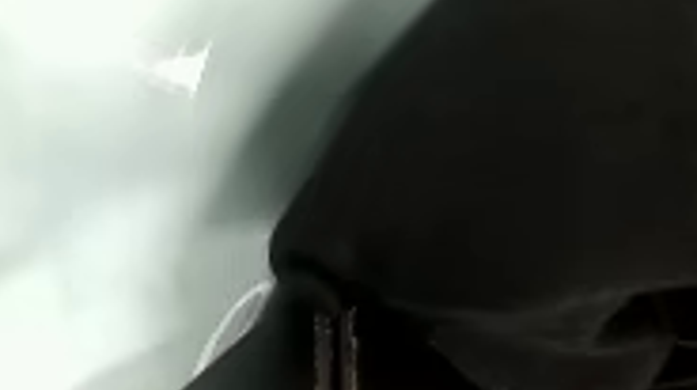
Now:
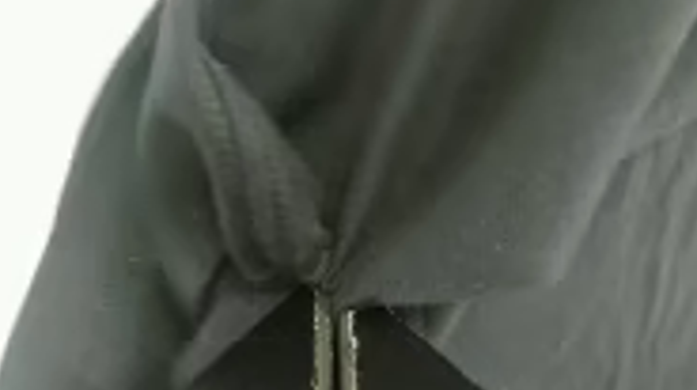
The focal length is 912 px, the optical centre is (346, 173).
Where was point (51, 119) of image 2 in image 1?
out of view
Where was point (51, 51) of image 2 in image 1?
out of view
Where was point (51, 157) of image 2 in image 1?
out of view
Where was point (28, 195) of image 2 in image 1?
out of view
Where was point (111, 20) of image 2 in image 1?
out of view
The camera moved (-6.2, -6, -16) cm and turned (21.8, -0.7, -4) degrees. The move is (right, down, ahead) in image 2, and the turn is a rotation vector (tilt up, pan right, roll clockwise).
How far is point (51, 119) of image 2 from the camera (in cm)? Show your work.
Match in image 1: out of view, so can't triangulate
Depth by eye ≈ 19.0 cm
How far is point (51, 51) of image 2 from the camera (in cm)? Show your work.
Match in image 1: out of view, so can't triangulate
Depth by eye ≈ 18.5 cm
